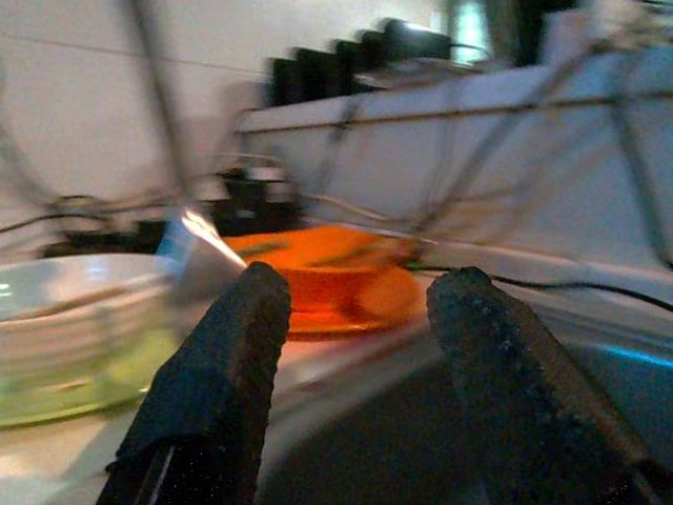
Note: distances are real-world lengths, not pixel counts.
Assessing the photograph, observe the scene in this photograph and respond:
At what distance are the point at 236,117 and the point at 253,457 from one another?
880mm

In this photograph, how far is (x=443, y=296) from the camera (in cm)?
9.7

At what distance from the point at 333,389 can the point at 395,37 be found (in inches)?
21.05

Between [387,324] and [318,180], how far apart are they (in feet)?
1.342

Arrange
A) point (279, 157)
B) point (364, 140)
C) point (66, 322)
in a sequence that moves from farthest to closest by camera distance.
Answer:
1. point (279, 157)
2. point (364, 140)
3. point (66, 322)

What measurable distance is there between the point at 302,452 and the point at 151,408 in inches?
8.04

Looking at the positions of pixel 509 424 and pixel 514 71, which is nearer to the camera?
pixel 509 424

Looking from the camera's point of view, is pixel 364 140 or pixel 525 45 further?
pixel 364 140

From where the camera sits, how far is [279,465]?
228 millimetres

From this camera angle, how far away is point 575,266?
16.86 inches

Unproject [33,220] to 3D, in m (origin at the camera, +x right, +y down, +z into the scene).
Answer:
(-0.477, -0.046, 0.669)

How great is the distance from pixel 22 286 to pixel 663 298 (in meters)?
0.534

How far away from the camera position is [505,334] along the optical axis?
0.073m

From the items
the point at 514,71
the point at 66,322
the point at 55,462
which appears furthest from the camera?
the point at 514,71

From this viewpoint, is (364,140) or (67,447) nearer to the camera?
(67,447)

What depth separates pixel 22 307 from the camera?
0.316 m

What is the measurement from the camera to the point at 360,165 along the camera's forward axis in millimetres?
637

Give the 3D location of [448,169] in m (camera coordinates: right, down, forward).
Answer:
(0.138, -0.096, 0.512)

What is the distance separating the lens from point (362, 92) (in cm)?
59.1

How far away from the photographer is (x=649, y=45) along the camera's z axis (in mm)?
349

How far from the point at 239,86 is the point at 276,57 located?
11.5 cm

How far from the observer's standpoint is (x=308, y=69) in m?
0.774

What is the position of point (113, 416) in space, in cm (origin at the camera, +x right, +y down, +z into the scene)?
(-12.5, 9.4, 23.8)
